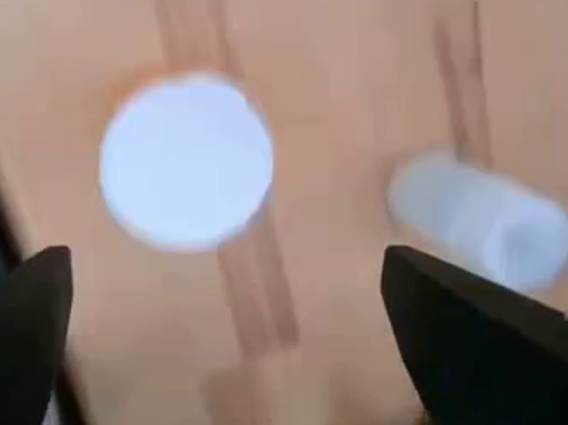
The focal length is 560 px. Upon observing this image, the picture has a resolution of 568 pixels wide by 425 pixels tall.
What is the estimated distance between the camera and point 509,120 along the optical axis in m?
0.243

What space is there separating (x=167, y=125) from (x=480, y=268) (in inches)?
4.39

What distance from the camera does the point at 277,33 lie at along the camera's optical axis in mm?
204

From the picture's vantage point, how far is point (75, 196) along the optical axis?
204mm

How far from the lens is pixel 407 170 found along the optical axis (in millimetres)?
236

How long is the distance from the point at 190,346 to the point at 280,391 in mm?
48

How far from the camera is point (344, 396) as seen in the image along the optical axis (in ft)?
0.888

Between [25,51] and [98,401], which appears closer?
[25,51]

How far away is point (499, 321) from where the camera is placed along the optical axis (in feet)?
0.275

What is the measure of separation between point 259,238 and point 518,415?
0.156 meters

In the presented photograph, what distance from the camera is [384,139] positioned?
231mm

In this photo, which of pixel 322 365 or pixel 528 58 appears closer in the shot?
pixel 528 58

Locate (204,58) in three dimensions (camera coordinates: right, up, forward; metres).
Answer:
(-0.029, 0.056, 0.200)

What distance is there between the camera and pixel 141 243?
21.8 centimetres

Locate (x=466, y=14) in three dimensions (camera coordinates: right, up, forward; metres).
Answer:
(0.067, 0.075, 0.222)

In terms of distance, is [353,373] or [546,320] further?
[353,373]
